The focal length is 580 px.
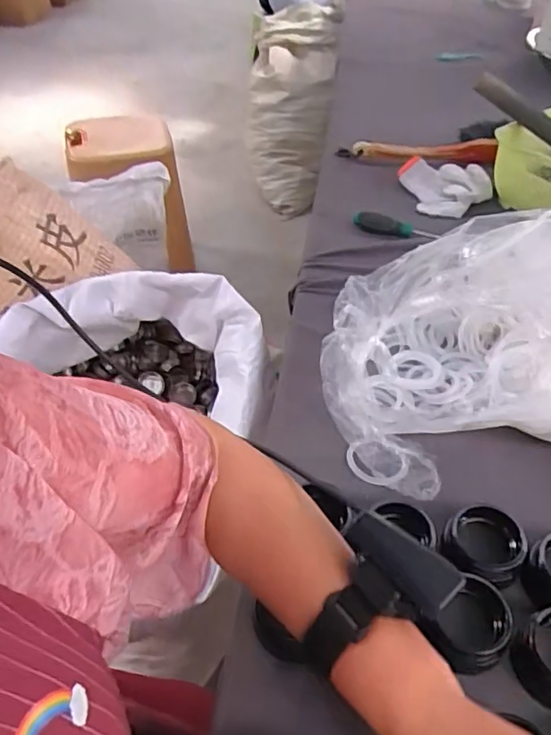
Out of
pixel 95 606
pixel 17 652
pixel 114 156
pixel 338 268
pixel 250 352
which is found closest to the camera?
pixel 17 652

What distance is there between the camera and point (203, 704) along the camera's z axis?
0.53 m

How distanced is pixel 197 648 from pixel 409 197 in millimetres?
758

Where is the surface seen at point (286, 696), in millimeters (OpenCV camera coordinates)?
(8, 236, 418)

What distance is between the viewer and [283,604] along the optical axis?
14.50 inches

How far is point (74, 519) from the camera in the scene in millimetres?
306

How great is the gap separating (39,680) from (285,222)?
2117 mm

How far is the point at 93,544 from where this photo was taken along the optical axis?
1.052ft

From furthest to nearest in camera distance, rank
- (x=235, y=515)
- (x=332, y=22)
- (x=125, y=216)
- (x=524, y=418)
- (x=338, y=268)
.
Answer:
(x=332, y=22) > (x=125, y=216) > (x=338, y=268) > (x=524, y=418) > (x=235, y=515)

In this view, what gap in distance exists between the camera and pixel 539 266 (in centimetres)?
51.1

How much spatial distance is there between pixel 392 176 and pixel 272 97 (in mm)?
1538

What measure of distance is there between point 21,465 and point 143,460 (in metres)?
0.08

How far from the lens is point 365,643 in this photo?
328 mm

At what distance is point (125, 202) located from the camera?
1.06m

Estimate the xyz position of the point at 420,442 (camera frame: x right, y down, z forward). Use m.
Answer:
(0.142, 0.073, 0.569)

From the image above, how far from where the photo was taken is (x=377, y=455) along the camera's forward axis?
55.0 centimetres

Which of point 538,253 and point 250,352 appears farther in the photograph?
point 250,352

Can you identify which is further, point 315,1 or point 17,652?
point 315,1

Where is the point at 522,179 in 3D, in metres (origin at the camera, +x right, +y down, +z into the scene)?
(0.382, -0.291, 0.898)

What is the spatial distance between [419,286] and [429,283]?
2.0 centimetres

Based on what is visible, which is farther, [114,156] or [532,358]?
[114,156]

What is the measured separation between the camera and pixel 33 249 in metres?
0.86

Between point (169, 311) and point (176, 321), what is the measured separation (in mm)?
17
